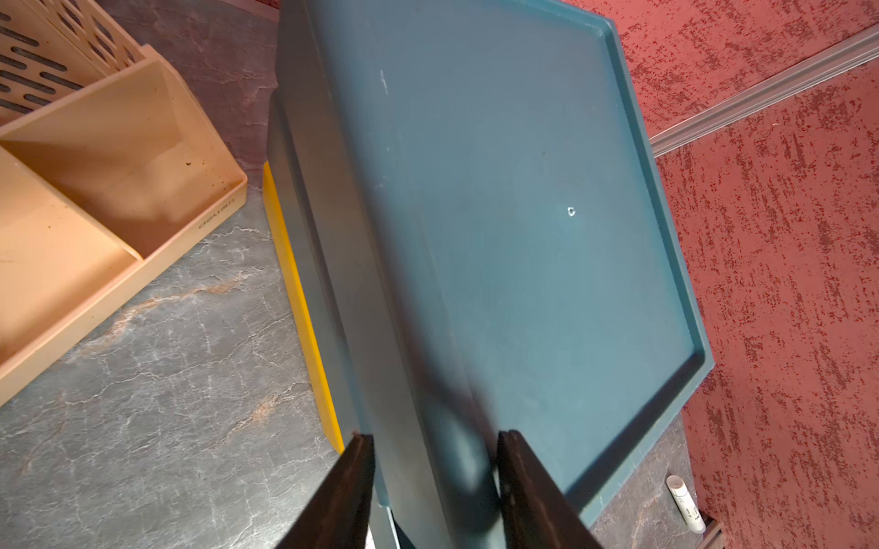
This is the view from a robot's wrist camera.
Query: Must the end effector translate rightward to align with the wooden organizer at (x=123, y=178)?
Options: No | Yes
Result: No
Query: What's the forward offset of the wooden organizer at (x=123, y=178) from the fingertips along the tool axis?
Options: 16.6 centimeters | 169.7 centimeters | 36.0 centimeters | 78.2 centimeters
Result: 16.6 centimeters
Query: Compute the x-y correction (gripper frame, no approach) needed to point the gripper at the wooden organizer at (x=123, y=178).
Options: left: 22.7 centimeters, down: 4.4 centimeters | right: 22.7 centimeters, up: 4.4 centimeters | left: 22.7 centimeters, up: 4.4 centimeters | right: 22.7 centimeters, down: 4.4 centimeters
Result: left: 22.7 centimeters, up: 4.4 centimeters
